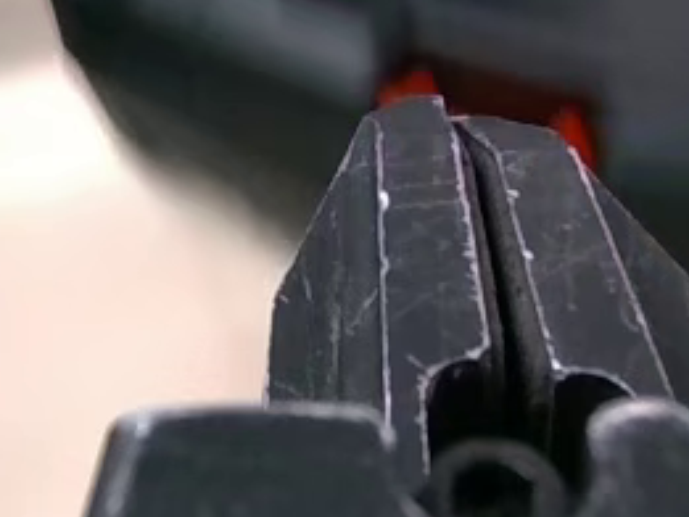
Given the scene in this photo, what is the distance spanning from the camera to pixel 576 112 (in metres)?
0.125

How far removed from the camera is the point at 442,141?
7.6cm

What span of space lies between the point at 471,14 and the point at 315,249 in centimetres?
9.0

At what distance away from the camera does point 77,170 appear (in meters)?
0.231

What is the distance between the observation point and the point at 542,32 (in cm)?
14.5

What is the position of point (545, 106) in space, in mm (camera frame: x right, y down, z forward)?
(28, -21, 142)

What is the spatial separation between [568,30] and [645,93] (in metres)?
0.035

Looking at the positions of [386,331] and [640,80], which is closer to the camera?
[386,331]

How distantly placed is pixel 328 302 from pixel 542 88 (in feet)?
0.276

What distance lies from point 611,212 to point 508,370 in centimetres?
1.5

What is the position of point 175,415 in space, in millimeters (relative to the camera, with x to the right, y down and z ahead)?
(-7, 6, 45)

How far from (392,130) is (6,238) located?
0.161 meters

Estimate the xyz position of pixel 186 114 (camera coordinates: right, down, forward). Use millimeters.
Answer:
(-29, -27, 193)

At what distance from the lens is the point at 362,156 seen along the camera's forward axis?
7.6 centimetres

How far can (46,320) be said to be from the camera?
8.03 inches

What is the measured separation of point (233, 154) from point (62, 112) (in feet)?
0.240

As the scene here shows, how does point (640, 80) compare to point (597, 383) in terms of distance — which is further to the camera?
point (640, 80)

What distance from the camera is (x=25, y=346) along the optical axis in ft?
0.658

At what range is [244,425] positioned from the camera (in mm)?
44

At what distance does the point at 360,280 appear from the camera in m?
0.065
